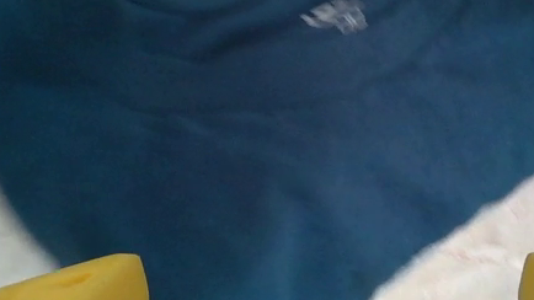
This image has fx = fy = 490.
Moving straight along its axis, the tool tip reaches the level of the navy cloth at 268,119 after 9.0cm.
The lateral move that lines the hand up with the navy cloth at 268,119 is 2.3cm to the left.
